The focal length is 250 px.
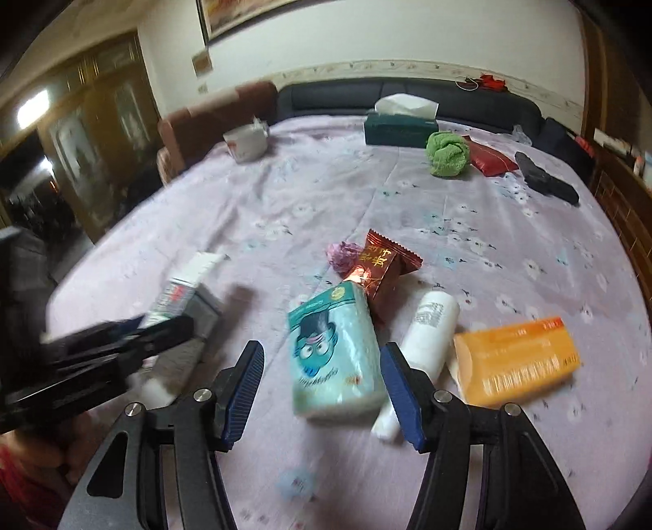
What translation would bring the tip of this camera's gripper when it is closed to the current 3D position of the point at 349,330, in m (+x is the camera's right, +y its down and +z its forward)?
(0.014, -0.010, 0.006)

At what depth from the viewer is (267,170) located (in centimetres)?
40.2

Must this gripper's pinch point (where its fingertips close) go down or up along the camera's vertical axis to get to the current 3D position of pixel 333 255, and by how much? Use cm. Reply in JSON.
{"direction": "up", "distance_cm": 5.8}

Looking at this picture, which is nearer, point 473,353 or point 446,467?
point 446,467

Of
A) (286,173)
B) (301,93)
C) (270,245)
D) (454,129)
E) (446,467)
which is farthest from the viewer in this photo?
(301,93)

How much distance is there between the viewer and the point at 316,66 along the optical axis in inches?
52.69

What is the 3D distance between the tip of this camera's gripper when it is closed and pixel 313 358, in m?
0.01

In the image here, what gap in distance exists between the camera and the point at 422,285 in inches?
7.58

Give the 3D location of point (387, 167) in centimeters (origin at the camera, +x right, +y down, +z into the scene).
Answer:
(10.2, -17.6, 34.8)

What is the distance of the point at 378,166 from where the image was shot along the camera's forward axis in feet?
1.16

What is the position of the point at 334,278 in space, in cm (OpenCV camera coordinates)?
(1.1, -0.3, 21.2)

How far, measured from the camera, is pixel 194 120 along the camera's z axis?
3.849 feet

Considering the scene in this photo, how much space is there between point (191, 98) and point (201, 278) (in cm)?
312.8

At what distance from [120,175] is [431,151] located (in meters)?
3.54

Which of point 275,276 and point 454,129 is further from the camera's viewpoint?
point 454,129

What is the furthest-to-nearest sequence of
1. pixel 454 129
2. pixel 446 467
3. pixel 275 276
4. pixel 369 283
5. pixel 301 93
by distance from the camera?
pixel 301 93 → pixel 454 129 → pixel 275 276 → pixel 369 283 → pixel 446 467

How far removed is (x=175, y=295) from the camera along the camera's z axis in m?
0.16

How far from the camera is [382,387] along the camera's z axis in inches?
4.66

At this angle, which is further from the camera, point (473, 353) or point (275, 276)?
point (275, 276)

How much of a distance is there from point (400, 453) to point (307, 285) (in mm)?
147

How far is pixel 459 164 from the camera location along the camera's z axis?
0.29 metres

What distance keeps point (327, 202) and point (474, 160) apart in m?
0.28

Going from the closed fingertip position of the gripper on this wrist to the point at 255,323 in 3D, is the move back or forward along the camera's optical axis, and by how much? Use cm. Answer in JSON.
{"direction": "forward", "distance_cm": 6.1}

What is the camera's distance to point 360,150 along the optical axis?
1.360 feet

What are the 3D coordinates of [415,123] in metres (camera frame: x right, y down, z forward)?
(0.173, -0.290, 0.368)

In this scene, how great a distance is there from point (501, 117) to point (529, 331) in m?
1.44

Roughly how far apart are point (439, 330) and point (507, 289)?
103 mm
